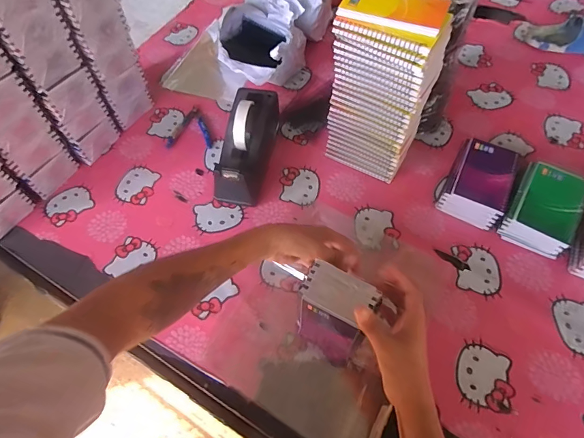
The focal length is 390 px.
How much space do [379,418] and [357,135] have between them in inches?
16.84

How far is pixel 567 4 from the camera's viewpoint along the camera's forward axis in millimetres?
983

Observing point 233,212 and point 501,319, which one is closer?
point 501,319

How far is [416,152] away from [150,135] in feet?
1.73

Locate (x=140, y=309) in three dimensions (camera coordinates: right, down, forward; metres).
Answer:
(-0.156, 0.092, 0.403)

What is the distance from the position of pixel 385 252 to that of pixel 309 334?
0.18 meters

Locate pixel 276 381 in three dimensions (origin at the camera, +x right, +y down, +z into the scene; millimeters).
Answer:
(-23, 225, 554)

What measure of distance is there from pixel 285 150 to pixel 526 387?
0.54 meters

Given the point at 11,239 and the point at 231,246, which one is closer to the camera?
the point at 231,246

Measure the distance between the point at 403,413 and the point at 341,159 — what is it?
44.7 cm

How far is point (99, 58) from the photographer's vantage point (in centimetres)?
66.4

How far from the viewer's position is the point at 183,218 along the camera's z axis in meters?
0.69

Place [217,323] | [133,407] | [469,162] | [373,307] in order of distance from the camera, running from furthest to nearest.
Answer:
[133,407] > [469,162] > [217,323] > [373,307]

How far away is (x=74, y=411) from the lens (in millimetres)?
274

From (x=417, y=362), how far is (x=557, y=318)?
1.006 ft

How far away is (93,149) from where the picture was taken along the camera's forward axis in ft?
2.42

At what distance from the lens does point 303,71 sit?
2.841ft

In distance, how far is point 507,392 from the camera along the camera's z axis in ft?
1.79

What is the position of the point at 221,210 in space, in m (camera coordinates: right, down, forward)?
(-0.126, -0.018, 0.696)

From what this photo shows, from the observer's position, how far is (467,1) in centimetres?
54.8

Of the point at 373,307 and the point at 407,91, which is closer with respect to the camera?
the point at 373,307

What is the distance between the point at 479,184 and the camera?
0.64m

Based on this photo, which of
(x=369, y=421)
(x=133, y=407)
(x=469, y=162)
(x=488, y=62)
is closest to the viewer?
(x=369, y=421)
